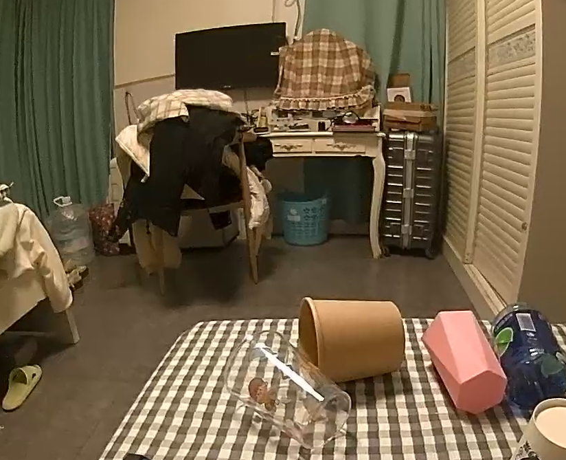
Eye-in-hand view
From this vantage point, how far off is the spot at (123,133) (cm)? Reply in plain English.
Relative to the camera, the spot at (123,133) sits at a depth of 179 cm.
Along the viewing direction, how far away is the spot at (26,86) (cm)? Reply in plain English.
From the lens, the spot at (26,86) is about 303 cm away.
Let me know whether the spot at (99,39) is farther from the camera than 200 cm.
Yes
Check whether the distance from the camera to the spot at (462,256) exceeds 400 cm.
No
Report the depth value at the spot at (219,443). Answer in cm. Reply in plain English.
The spot at (219,443) appears at a camera distance of 32 cm.
